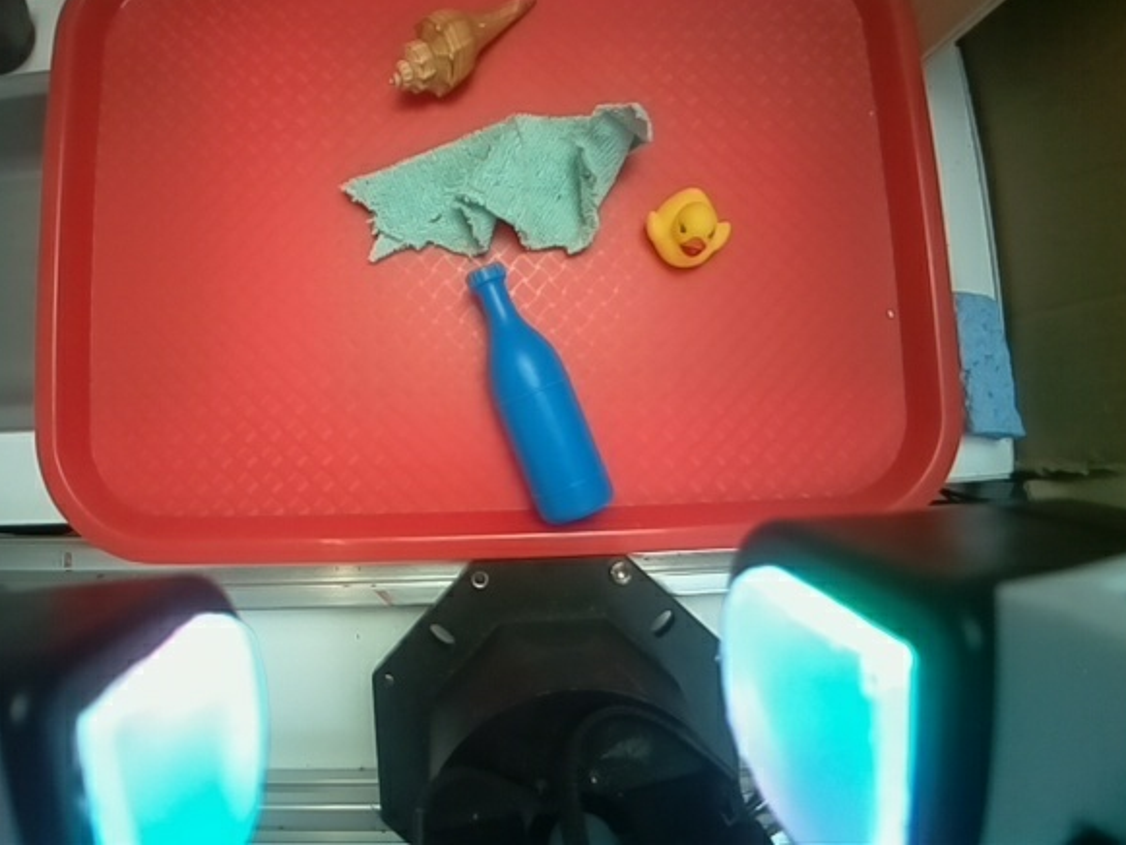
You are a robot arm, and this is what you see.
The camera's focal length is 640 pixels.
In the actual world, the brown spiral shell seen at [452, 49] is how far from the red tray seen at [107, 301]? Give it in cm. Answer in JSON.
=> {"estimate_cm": 18.9}
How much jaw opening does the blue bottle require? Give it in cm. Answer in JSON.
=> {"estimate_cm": 3.1}
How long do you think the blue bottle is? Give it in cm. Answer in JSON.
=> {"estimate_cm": 10.9}
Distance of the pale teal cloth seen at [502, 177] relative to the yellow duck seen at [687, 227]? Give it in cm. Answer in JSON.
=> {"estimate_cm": 8.0}
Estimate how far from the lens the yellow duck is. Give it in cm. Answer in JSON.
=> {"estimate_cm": 26.2}
